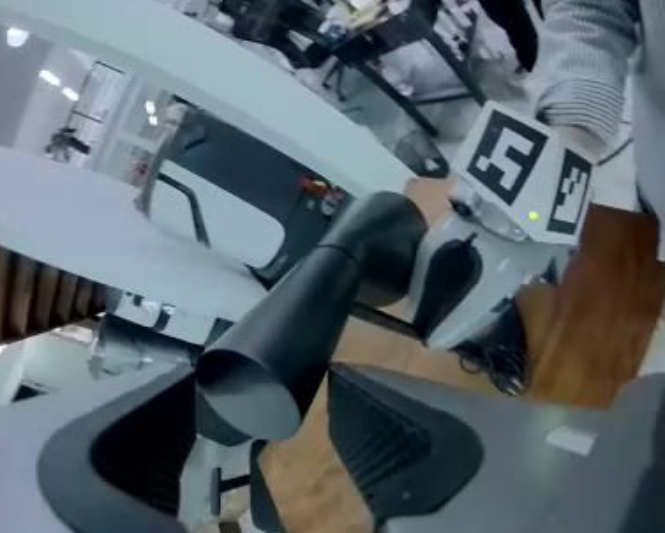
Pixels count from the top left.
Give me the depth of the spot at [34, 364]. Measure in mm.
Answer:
roughly 1968 millimetres
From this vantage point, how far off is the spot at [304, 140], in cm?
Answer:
roughly 94.4 centimetres
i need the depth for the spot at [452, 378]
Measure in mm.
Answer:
roughly 503 millimetres
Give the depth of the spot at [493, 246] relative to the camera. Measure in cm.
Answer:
roughly 20.7 centimetres
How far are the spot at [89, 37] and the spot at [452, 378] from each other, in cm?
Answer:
roughly 130.9 centimetres
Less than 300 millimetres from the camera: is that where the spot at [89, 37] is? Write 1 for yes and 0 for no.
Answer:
0
